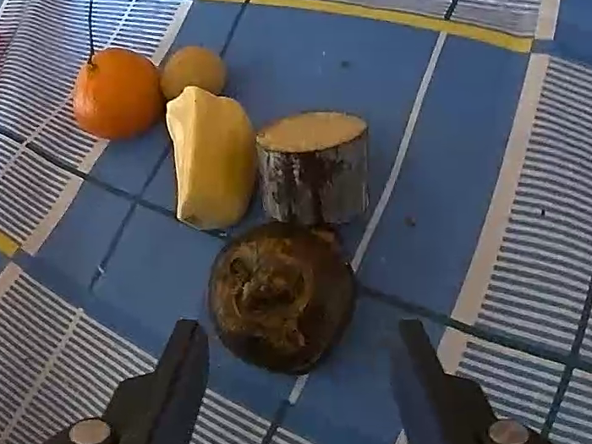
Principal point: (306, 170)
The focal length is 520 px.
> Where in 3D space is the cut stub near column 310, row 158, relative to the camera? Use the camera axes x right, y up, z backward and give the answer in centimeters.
(0.3, 1.0, -15.3)
